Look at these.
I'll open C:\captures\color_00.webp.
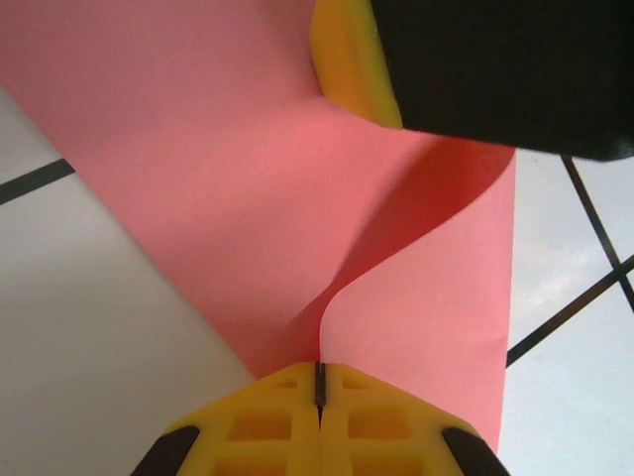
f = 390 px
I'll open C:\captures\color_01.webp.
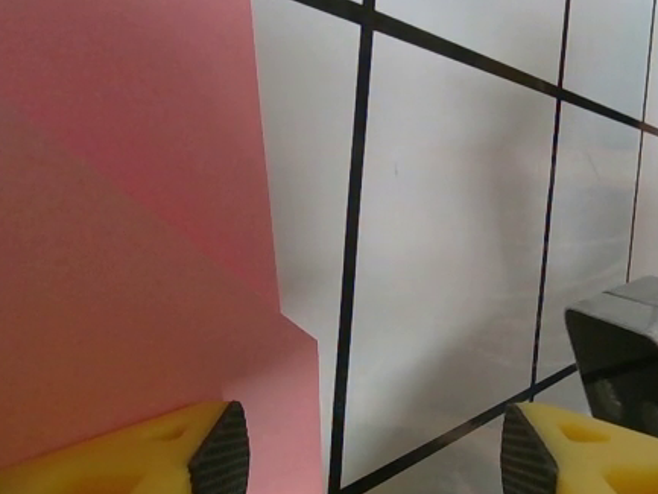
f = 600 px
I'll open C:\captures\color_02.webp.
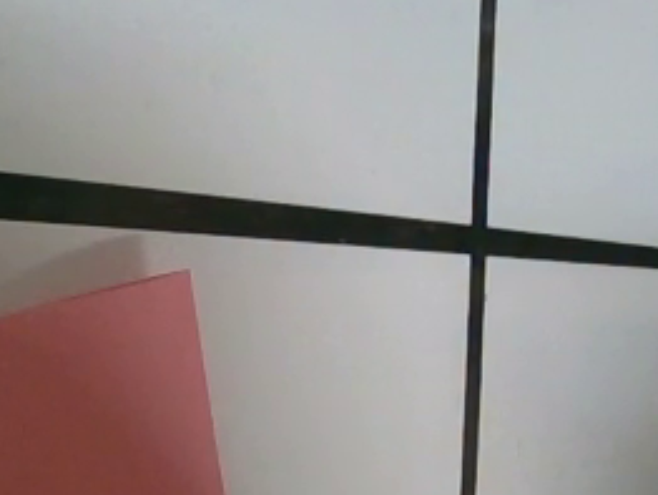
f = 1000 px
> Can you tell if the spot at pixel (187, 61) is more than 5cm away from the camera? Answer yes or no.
yes
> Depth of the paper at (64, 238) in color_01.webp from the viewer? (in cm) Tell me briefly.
Around 7.9cm.
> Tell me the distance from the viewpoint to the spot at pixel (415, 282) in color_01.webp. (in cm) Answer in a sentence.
The depth is 14.2cm.
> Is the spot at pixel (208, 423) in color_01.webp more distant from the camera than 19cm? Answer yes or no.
no
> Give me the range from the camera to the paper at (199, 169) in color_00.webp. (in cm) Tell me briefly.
About 9.4cm.
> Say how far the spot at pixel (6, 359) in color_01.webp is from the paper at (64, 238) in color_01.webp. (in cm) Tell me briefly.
Around 1.6cm.
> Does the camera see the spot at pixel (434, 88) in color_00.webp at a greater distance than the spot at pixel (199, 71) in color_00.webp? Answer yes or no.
no
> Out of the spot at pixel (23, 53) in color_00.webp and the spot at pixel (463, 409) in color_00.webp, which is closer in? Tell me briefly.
Looks like the spot at pixel (23, 53) in color_00.webp.
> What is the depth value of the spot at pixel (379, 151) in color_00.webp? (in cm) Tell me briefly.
Somewhere near 10.6cm.
